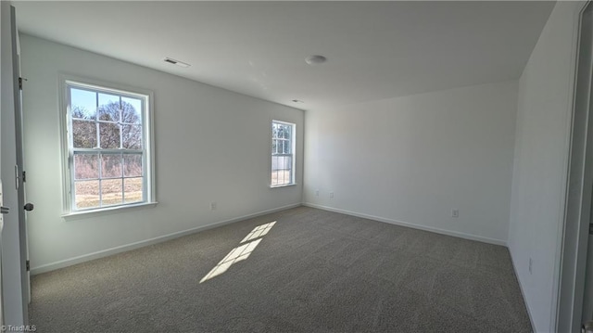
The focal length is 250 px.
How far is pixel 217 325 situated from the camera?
186cm

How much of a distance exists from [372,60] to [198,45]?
1.87m

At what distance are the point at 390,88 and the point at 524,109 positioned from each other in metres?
1.67

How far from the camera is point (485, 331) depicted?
184cm

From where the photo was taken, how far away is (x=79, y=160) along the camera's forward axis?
2.77 metres

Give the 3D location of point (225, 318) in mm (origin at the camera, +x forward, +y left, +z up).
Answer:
(1934, 558, -1195)

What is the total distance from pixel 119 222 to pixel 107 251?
14.1 inches

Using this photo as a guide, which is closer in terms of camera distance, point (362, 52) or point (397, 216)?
point (362, 52)

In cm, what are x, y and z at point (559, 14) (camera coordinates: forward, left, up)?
(168, -180, 104)

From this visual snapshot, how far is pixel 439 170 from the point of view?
409 centimetres

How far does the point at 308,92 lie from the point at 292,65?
1244mm

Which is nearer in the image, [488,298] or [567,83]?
[567,83]

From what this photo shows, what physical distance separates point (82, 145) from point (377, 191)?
4531 mm

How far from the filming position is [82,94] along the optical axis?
9.11 feet

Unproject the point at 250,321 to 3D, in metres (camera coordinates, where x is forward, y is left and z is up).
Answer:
(1.91, 0.36, -1.20)

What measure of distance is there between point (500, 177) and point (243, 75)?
3968mm

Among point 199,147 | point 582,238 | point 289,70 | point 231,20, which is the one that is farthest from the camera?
point 199,147

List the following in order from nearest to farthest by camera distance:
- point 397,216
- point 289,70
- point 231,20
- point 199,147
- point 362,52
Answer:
point 231,20 < point 362,52 < point 289,70 < point 199,147 < point 397,216

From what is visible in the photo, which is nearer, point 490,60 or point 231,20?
point 231,20

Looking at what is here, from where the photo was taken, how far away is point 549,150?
1.75 m

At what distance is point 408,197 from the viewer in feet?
14.5

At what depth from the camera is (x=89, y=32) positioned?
2283 mm

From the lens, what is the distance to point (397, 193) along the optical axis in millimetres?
4531
